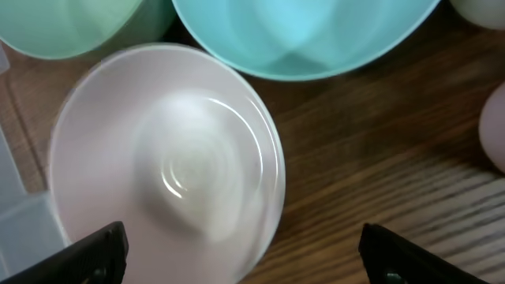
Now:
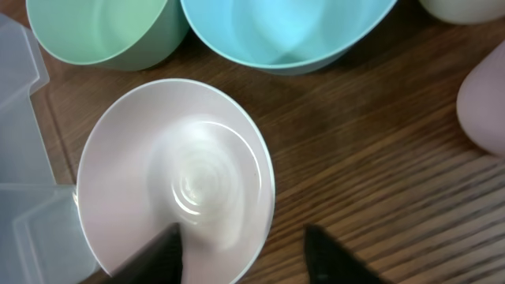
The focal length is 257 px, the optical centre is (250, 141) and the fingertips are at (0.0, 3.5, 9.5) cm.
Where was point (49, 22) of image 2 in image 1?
out of view
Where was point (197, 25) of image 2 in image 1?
[187, 16]
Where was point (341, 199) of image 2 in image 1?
[345, 218]
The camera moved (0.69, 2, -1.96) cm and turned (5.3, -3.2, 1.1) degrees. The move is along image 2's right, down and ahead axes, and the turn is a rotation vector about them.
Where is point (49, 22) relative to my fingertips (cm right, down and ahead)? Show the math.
In image 1: out of view, so can't triangulate
Estimated depth ≈ 18.0 cm
Right of the camera ≈ -14.3 cm
Down from the camera ≈ -8.4 cm
From the fingertips = (right, down, depth) − fingertips = (-14.3, -8.4, 18.0) − (0.0, 3.5, 9.5) = (-14.3, -11.9, 8.5) cm
Between the fingers? no
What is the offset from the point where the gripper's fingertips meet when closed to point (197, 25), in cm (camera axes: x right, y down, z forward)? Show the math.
In image 1: (187, 16)
Lens distortion: small
Corrected for the turn = (187, 16) rotated by (-5.3, 3.2, -1.1) degrees = (202, 47)
Shift in y = 47 − 25 = 22 px
Pixels from centre = 47 − 141 = -94 px
Depth = (focal length × move down − pixels from centre × move ahead) ÷ shift = (257 × 2 − (-94) × (-1.96)) ÷ 22 = (514 − 184.24) ÷ 22 = 329.76 ÷ 22 = 15.0 cm
Right of the camera = (x − centre x) × depth ÷ focal length = (197 − 250) × 15.0 ÷ 257 = -3.1 cm
Down from the camera = (y − centre y) × depth ÷ focal length = (25 − 141) × 15.0 ÷ 257 = -6.8 cm
From the fingertips = (right, down, depth) − fingertips = (-3.1, -6.8, 15.0) − (0.0, 3.5, 9.5) = (-3.1, -10.3, 5.5) cm
Between the fingers? no
